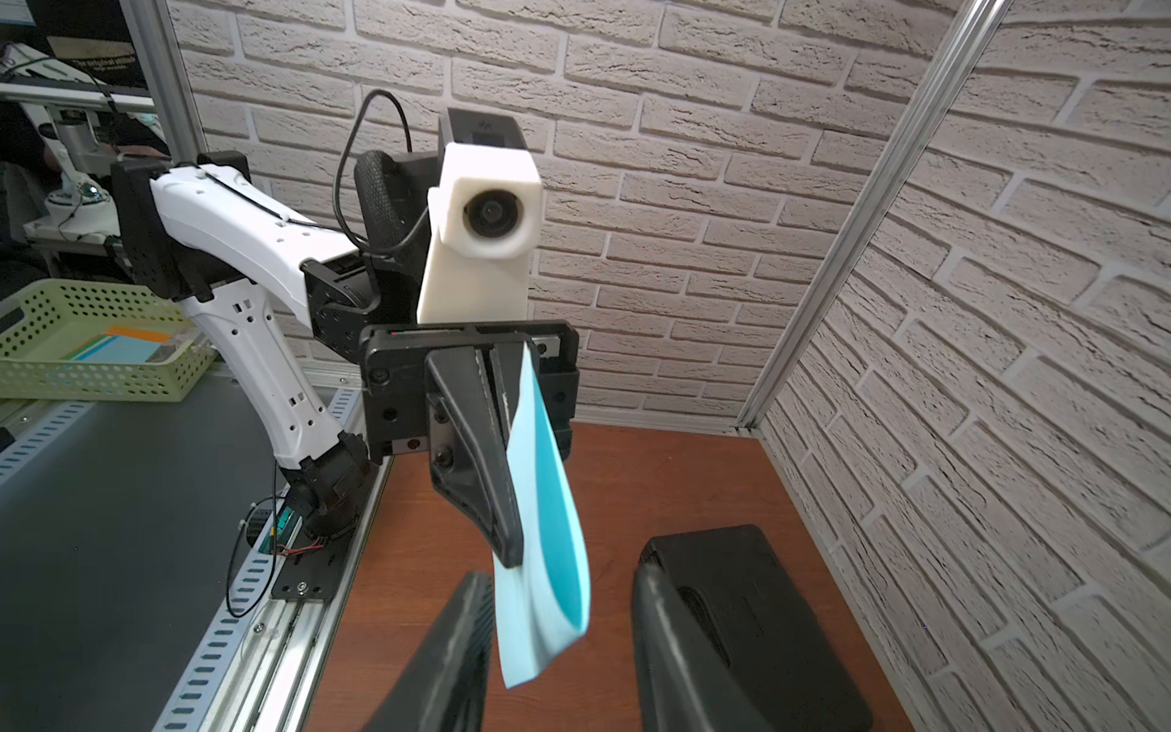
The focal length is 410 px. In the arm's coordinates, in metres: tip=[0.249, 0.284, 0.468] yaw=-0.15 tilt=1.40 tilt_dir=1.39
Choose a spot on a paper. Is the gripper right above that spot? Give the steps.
Paper: at (544, 538)
Where the gripper would land: (570, 596)
Error right in the picture ≈ -0.006 m
Error up in the picture ≈ 0.018 m
Picture right, in the arm's axes = (cos(yaw), sin(yaw)) = (cos(-0.15), sin(-0.15)) = (0.989, -0.149)
Picture up, in the arm's axes = (-sin(yaw), cos(yaw)) = (0.149, 0.989)
Move = error right × picture right + error up × picture up = -0.006 × (0.989, -0.149) + 0.018 × (0.149, 0.989) = (-0.003, 0.019) m
Target = tip + move = (0.249, 0.284) + (-0.003, 0.019) = (0.246, 0.303) m
Length of the move = √((-0.003)² + 0.019²) = 0.019 m
Lined up (within 0.02 m)? 0.019 < 0.02, so yes
